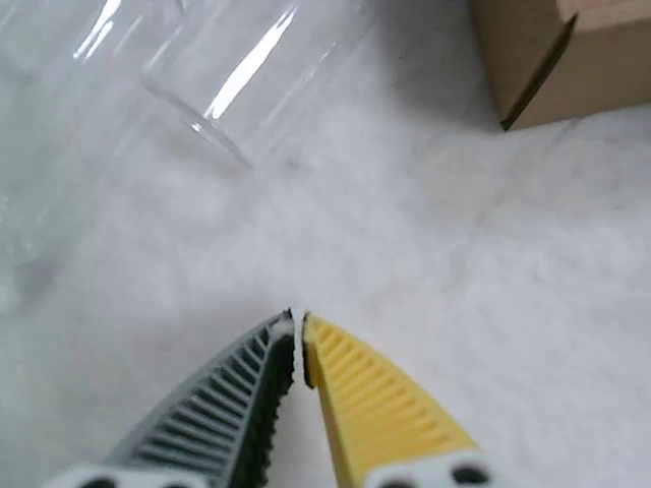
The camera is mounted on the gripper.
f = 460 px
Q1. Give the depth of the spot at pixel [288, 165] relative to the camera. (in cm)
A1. 20.2

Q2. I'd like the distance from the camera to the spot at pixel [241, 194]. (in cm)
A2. 20.4

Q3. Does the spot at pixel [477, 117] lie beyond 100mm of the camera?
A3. Yes.

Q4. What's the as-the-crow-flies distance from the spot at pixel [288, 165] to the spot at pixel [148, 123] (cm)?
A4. 7.0

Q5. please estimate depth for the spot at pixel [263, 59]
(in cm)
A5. 20.9

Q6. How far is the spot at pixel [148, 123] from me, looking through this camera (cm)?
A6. 21.4

